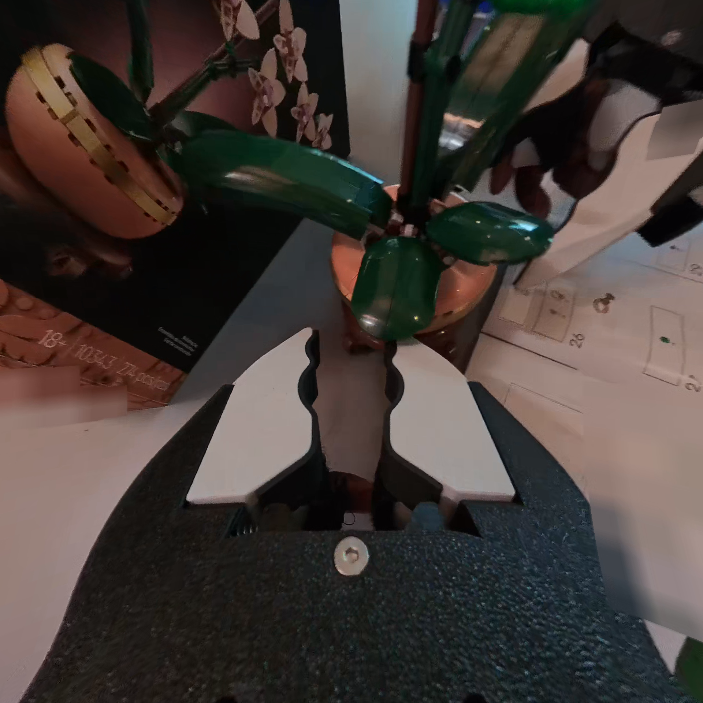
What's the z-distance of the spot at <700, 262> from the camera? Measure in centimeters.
20.3 cm
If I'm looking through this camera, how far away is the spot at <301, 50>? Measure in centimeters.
17.0 cm
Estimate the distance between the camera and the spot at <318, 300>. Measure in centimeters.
21.5 cm
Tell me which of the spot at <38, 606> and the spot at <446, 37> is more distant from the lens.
the spot at <38, 606>
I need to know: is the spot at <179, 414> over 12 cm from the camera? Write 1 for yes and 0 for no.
1
